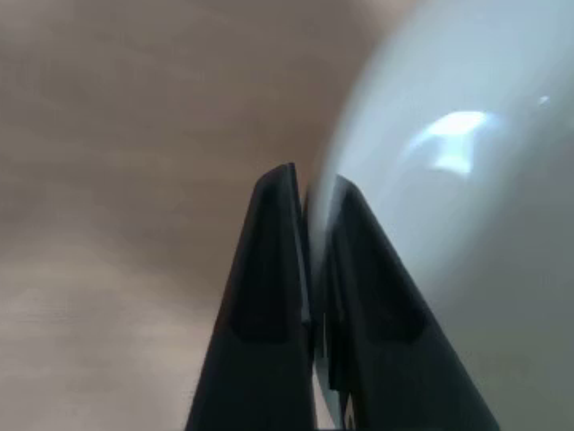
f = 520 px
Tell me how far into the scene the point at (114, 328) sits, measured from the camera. 13.5 cm.
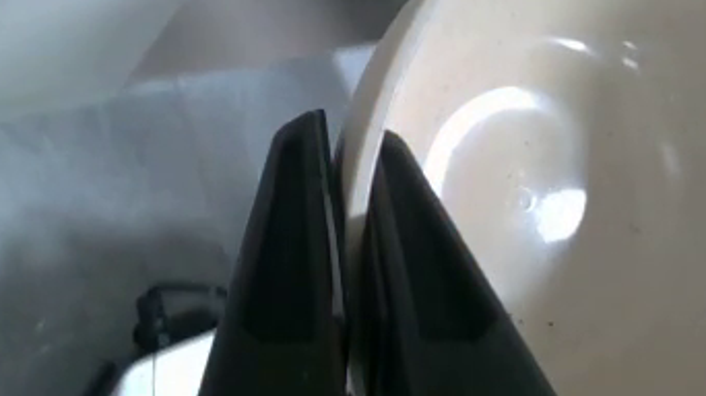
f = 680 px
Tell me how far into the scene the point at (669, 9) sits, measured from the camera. 15.2 cm.
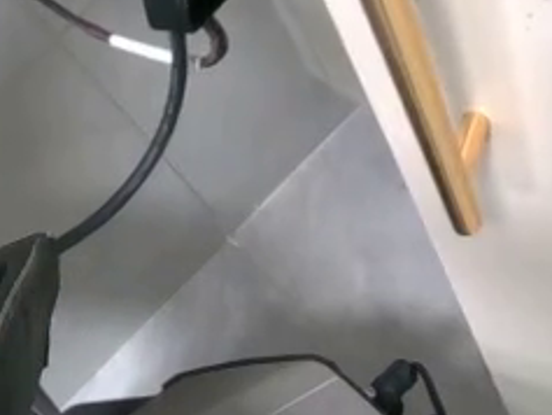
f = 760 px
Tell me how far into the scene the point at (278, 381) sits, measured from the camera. 64.5 cm.
